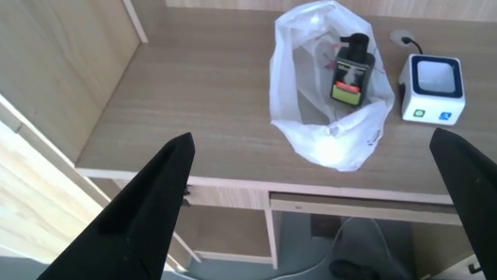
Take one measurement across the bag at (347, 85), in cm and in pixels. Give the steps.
Physical span ≈ 21.5 cm
Endpoints: (270, 83), (390, 87)
Span in the image = √((390 − 270)² + (87 − 83)²) = 120 px
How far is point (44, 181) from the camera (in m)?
0.518
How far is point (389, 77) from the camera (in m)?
0.622
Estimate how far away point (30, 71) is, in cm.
41.0
